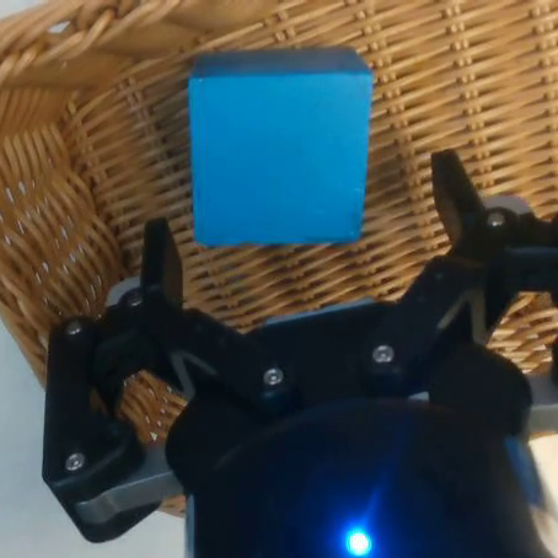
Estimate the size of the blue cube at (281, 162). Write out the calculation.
True size ~ 6.1 cm
Edge pixels: (279, 50), (284, 243)
Size in pixels = sqrt((284 - 279)**2 + (243 - 50)**2) = 193 px
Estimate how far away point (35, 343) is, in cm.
25.3
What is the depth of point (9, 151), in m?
0.247
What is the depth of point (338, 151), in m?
0.211
